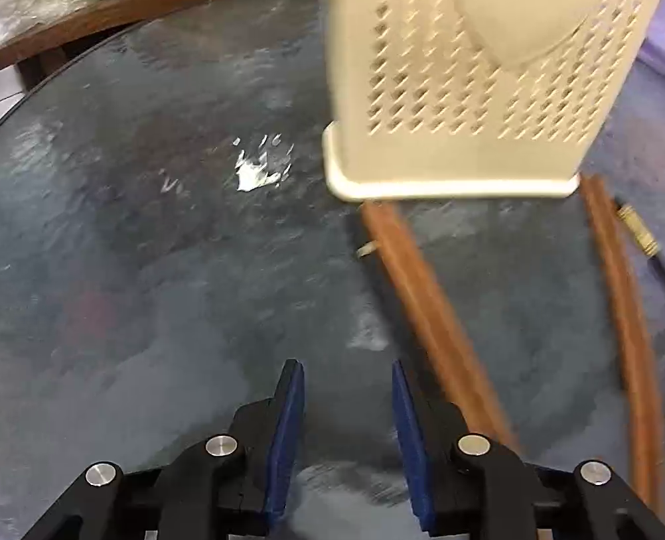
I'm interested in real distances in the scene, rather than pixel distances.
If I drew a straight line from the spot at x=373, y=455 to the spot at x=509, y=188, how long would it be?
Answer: Approximately 5.4 inches.
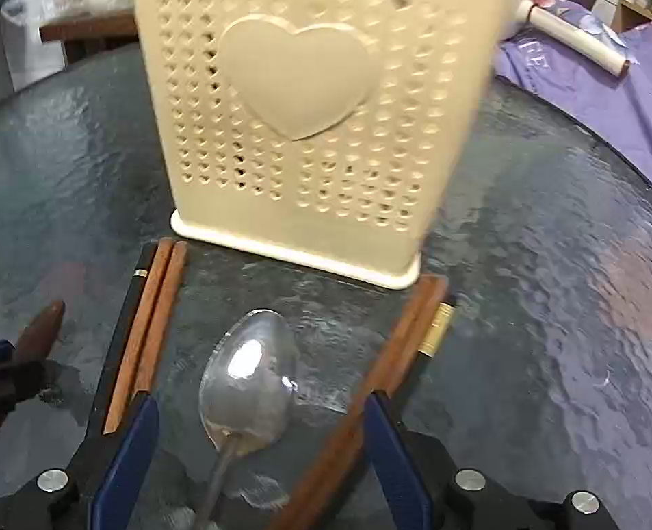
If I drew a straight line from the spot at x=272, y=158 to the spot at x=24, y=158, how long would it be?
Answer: Approximately 9.1 inches.
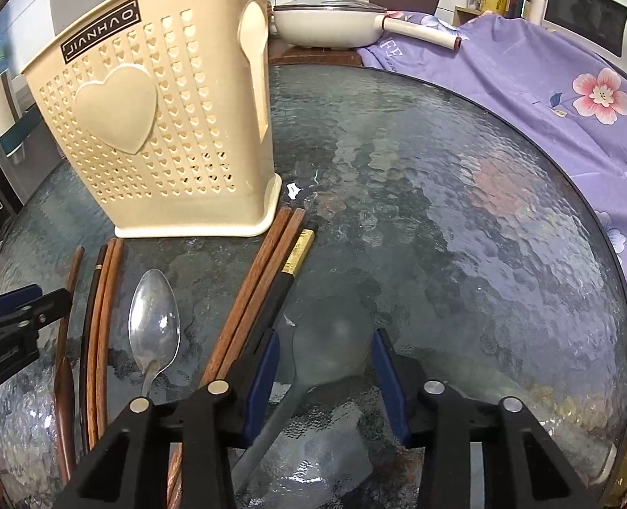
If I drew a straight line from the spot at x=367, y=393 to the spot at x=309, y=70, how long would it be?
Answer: Approximately 19.7 inches.
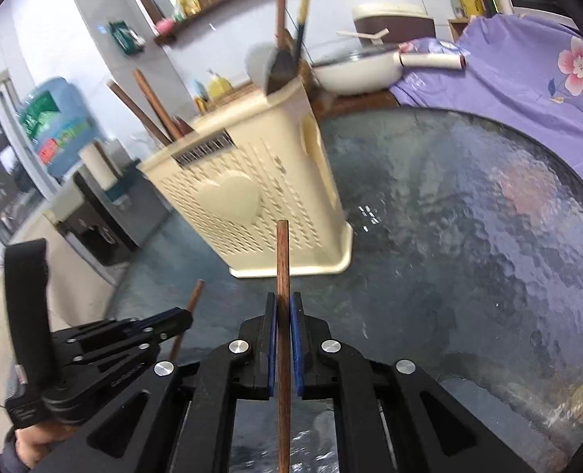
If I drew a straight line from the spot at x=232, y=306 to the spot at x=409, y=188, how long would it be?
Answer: Approximately 9.3 inches.
